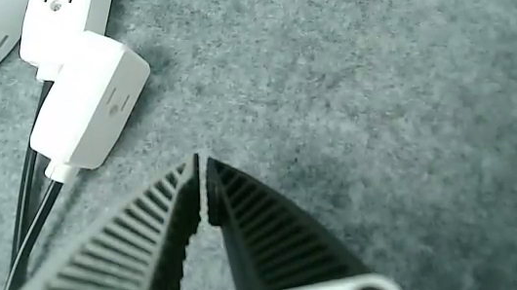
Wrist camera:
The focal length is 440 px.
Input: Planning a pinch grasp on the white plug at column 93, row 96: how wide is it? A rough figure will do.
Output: 3 centimetres
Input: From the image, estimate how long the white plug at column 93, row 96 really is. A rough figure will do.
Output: 6 centimetres
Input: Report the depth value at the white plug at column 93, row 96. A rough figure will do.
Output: 16 centimetres
